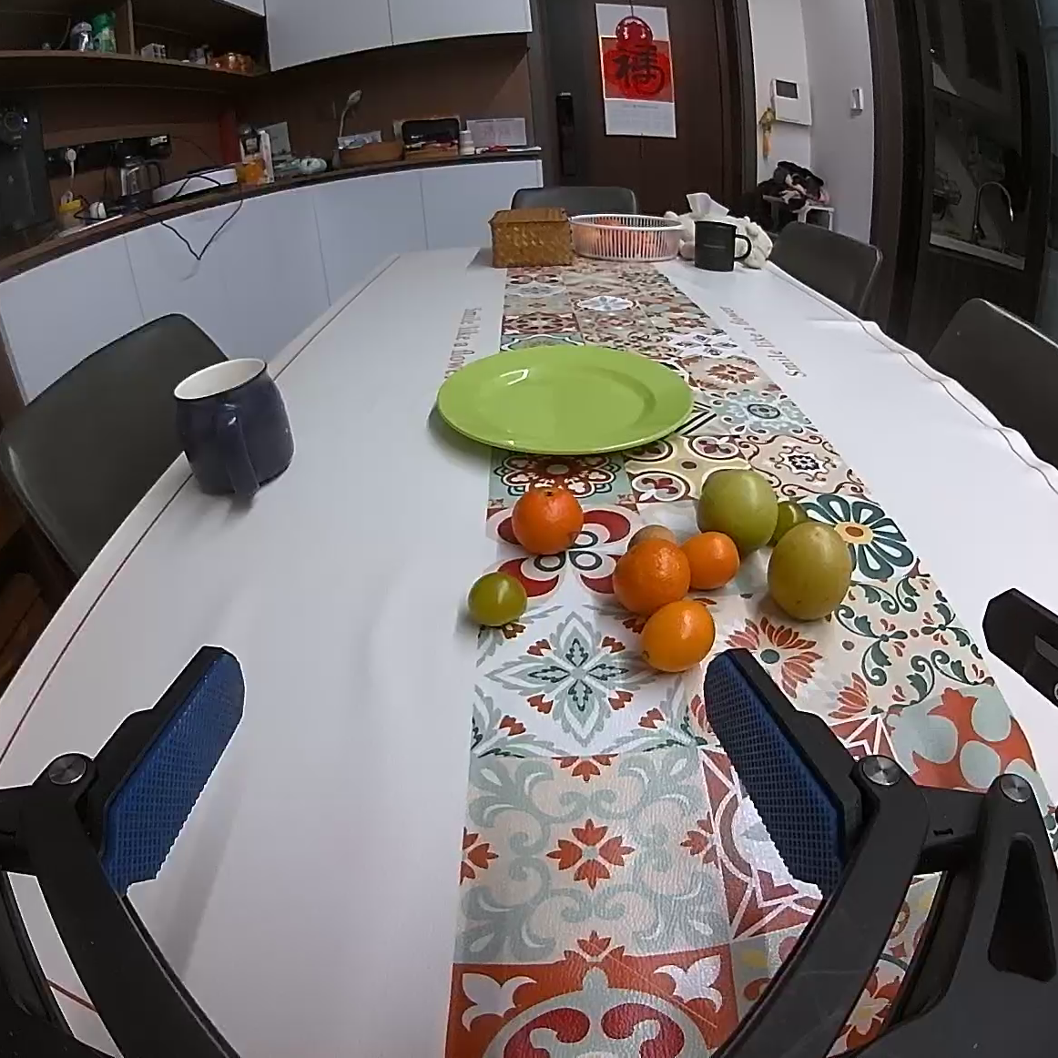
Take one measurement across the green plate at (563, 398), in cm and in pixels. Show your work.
Actual span ≈ 21.7 cm
Opposite edges: (438, 399), (691, 399)
Span in pixels = 691 - 438 = 253 px
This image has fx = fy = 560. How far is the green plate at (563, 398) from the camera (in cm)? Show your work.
Depth = focal length · actual span / span in pixels = 560 · 21.7 / 253 = 48.0 cm
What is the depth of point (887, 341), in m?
0.63
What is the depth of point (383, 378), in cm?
58.7
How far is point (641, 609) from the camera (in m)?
0.26
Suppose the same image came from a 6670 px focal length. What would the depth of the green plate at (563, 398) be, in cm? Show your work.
Depth = focal length · actual span / span in pixels = 6670 · 21.7 / 253 = 572.1 cm
